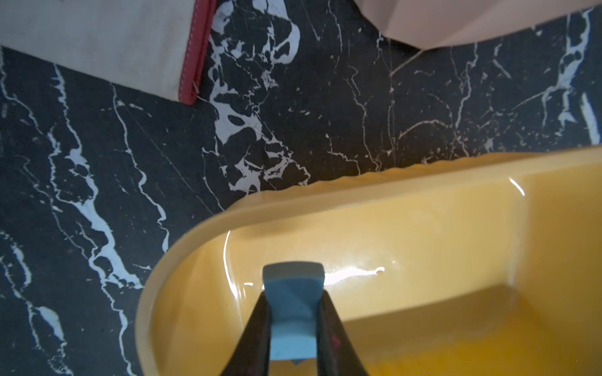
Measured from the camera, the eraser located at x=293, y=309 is 9 centimeters away.
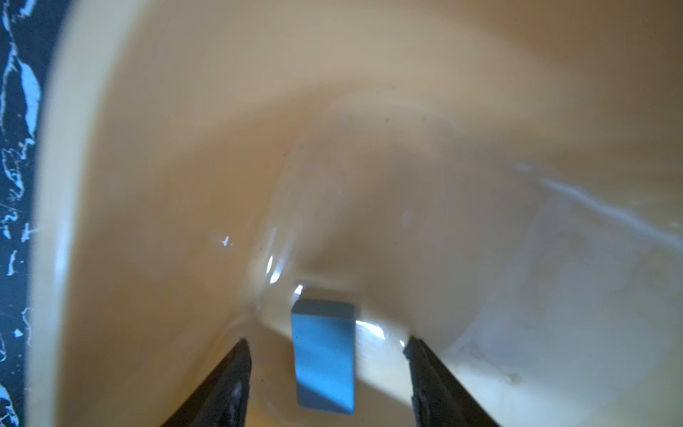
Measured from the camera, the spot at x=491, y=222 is 8 centimeters away.
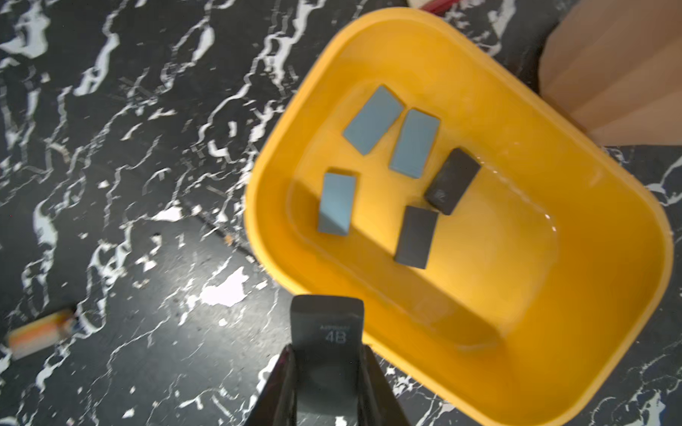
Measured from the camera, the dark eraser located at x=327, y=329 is 9 centimeters away.
